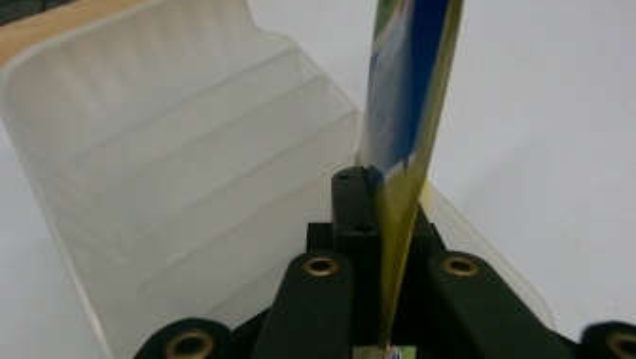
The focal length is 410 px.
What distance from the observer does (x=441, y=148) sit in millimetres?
367

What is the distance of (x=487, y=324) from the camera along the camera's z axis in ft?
0.20

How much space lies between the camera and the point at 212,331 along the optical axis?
0.06m

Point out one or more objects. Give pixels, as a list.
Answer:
- rack (180, 169)
- pouch (411, 93)

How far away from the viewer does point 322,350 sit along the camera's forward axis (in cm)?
5.5

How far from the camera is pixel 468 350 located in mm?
58

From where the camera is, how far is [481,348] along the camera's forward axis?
0.06 meters
